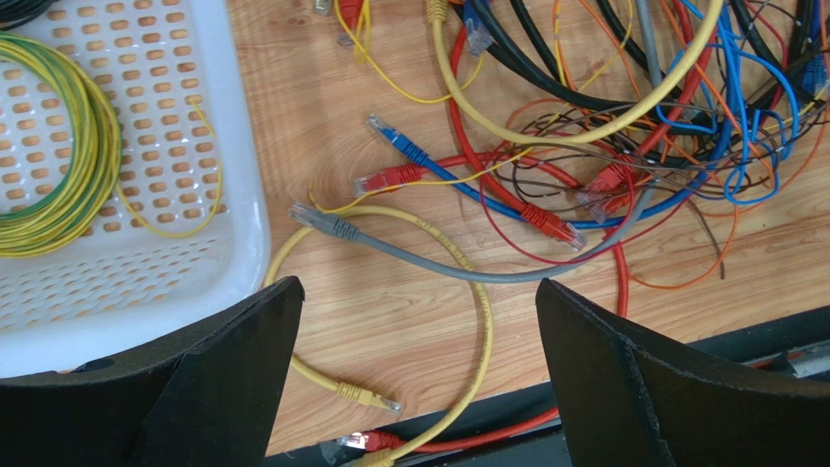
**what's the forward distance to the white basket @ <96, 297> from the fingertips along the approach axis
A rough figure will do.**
2 centimetres more.

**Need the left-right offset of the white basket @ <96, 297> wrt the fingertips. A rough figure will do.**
Estimate: 15 centimetres to the left.

